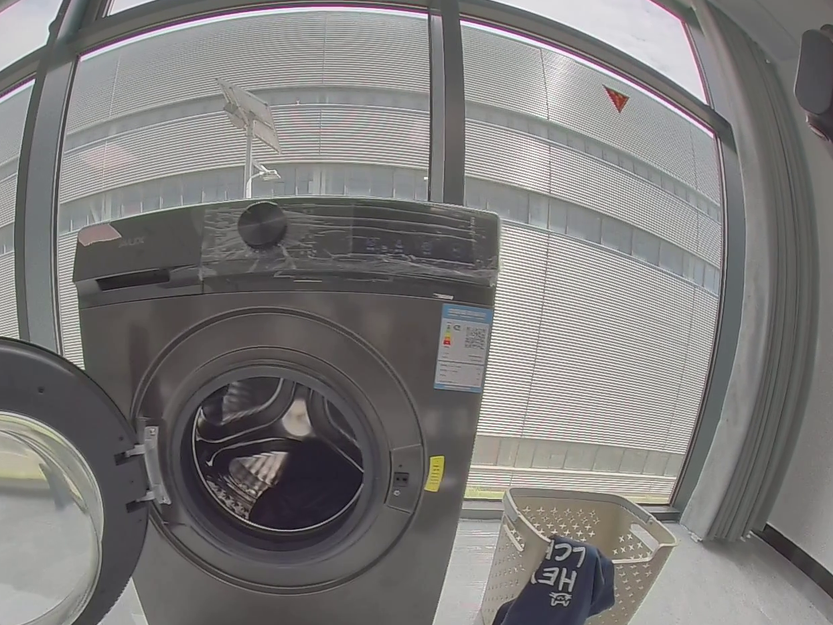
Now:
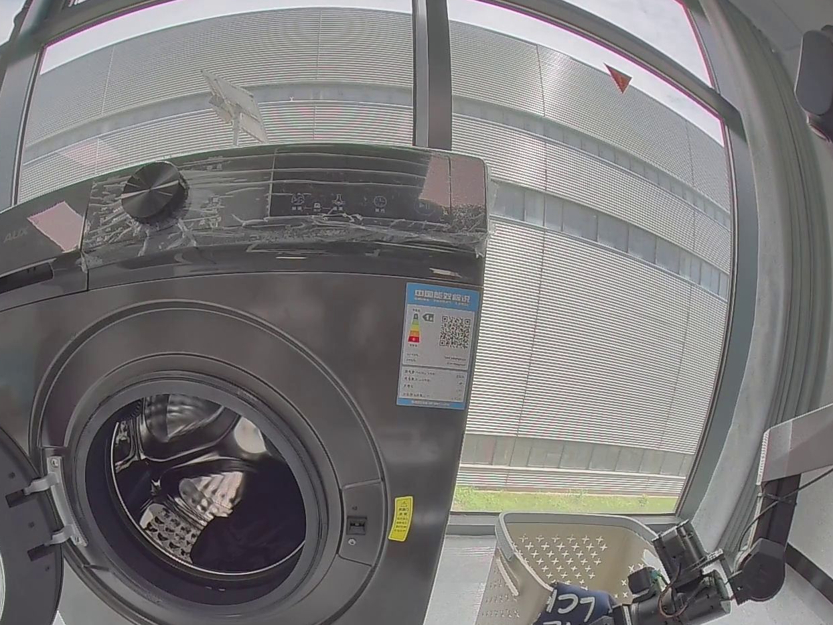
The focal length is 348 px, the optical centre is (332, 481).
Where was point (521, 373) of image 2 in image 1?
[526, 375]
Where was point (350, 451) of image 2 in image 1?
[399, 422]
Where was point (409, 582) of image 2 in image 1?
[439, 526]
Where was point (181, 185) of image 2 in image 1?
[283, 222]
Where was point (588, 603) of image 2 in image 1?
[580, 552]
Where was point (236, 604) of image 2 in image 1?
[299, 549]
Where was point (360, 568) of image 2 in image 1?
[402, 515]
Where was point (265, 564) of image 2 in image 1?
[317, 522]
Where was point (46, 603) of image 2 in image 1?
[134, 551]
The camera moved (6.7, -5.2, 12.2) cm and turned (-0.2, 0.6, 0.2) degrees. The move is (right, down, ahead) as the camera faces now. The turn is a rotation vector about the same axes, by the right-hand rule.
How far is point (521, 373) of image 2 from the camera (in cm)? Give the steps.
Same point in image 1: (526, 375)
Lens distortion: too large to triangulate
Estimated depth ≈ 104.1 cm
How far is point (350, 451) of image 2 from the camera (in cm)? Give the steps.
Same point in image 1: (399, 422)
Lens distortion: small
Corrected for the turn = (399, 422) rotated by (0.2, -0.6, -0.2) degrees = (395, 421)
Shift in x = 395 − 350 = 45 px
Pixels from centre = 395 − 332 = 63 px
Depth = (focal length × move right − pixels from centre × move ahead) ÷ shift = (348 × 6.7 − 63 × 12.2) ÷ 45 = (2331.6 − 768.6) ÷ 45 = 1563 ÷ 45 = 34.7 cm
